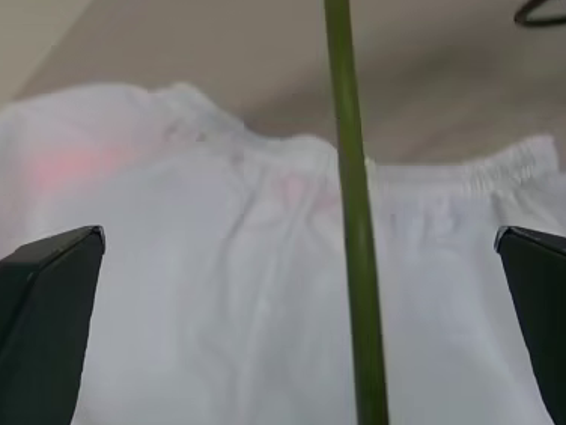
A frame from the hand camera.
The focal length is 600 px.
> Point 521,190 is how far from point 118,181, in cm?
20.7
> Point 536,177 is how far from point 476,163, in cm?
3.4
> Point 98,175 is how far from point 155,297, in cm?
7.9
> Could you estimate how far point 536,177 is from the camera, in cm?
31.5
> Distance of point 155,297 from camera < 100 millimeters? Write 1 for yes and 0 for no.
0
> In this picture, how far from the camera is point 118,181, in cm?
29.2
